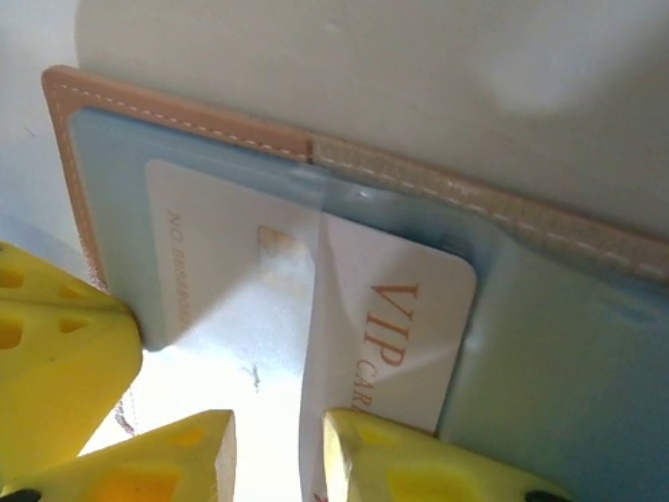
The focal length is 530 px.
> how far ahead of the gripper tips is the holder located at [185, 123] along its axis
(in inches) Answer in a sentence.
The remaining forward travel before the fingers are even with the holder located at [185, 123] is 0.6 in.
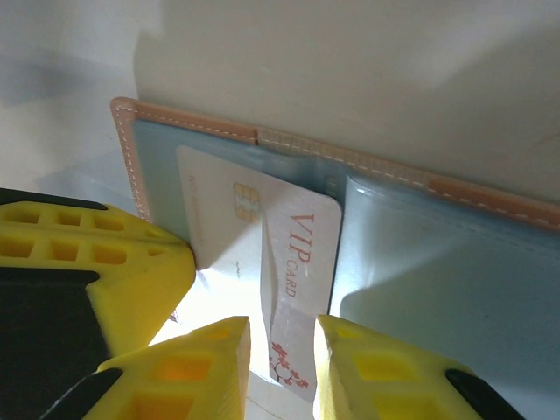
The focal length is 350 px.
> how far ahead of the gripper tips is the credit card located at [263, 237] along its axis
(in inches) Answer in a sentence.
The remaining forward travel before the fingers are even with the credit card located at [263, 237] is 0.7 in.
